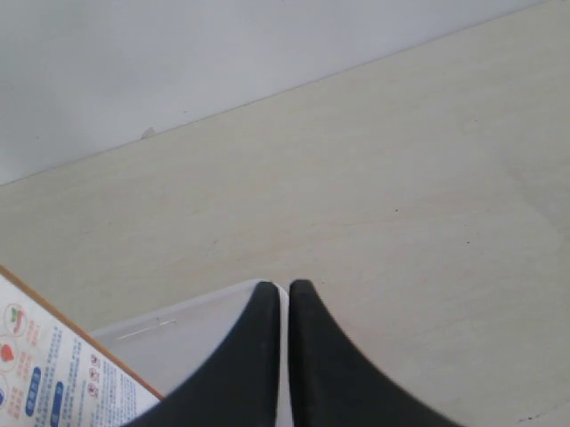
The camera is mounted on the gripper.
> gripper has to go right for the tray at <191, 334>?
No
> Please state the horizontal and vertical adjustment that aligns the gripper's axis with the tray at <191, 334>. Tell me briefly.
Go 6.3 centimetres to the left and 13.0 centimetres down.
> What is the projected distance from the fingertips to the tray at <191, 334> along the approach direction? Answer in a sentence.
The tray at <191, 334> lies ahead of the gripper tips, along the gripper axis, by 16.0 centimetres.
